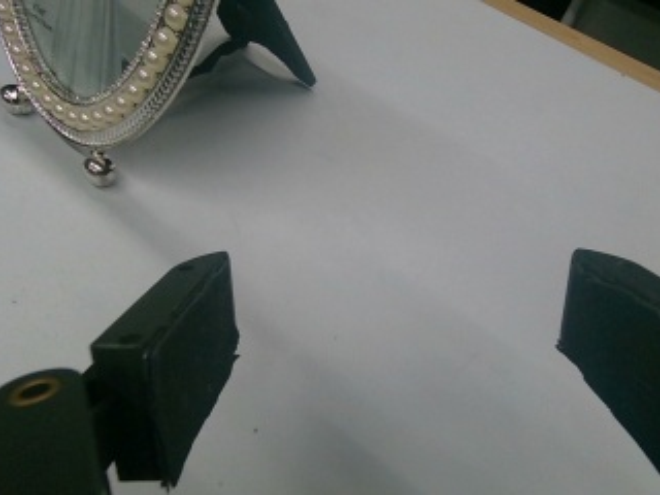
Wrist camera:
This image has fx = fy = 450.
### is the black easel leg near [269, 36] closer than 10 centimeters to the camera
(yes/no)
no

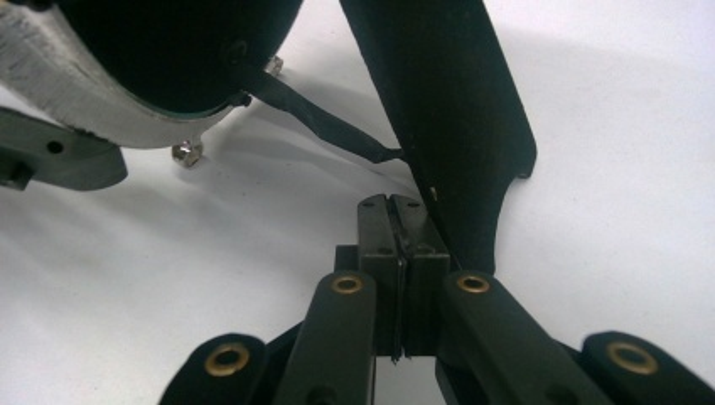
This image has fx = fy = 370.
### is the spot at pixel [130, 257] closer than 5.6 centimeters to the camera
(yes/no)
no

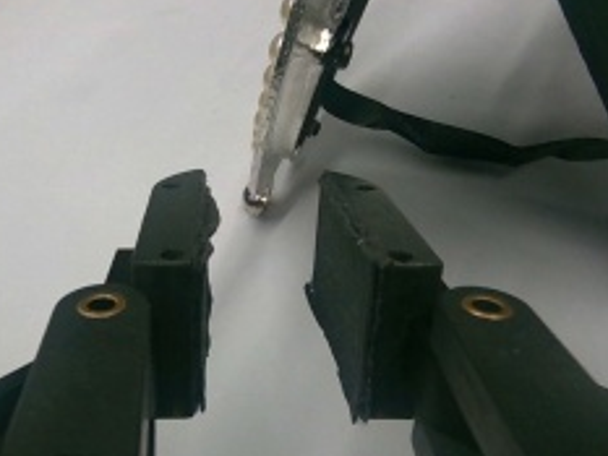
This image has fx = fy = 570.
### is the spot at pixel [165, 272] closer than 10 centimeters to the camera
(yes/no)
yes

